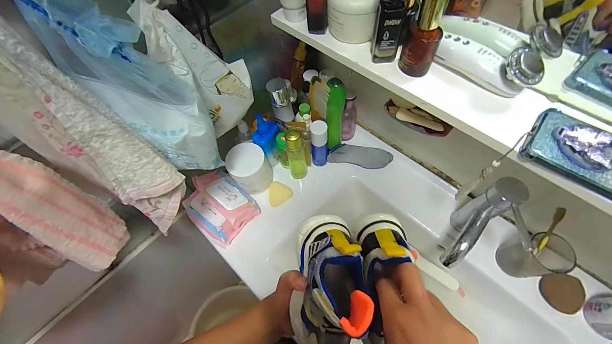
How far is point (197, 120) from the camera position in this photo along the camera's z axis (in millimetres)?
369

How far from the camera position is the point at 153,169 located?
356mm

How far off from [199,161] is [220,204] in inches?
6.09

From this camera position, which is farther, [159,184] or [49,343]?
[49,343]

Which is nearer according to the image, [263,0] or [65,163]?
[65,163]

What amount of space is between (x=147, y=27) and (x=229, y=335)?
421mm

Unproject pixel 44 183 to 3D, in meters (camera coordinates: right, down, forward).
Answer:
(-0.312, 0.013, 0.308)

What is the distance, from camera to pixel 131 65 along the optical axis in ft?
0.968

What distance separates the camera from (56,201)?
318 mm

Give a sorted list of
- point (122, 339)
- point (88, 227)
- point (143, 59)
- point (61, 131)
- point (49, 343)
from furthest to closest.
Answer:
point (122, 339), point (49, 343), point (88, 227), point (143, 59), point (61, 131)

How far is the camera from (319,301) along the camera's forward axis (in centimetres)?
29.3

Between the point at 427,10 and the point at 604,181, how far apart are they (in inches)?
10.19

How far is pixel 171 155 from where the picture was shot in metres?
0.407

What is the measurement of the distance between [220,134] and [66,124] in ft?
0.759

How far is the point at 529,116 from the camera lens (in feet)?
1.044

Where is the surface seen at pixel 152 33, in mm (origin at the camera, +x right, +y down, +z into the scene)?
(-192, -173, 323)

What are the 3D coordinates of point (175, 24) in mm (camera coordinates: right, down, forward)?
(-168, -191, 334)

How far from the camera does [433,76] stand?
1.191ft

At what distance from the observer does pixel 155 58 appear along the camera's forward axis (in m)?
0.334

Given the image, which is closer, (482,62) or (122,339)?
(482,62)

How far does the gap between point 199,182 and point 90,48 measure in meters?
0.374

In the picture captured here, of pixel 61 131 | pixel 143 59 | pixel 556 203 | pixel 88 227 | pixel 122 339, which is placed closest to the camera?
pixel 61 131

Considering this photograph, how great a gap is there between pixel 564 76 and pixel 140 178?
57.9 cm
